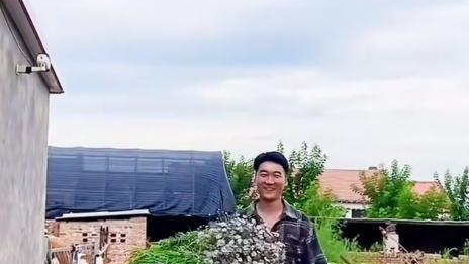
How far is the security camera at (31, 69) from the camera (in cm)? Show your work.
Edges: (16, 66), (50, 61)
Actual size ≈ 28.3 cm
Size in pixels = sqrt((50 - 16)^2 + (66 - 61)^2) = 34 px
Focal length ≈ 960 px
Distance = focal length * actual size / size in pixels = 960 * 28.3 / 34 = 799.1 cm
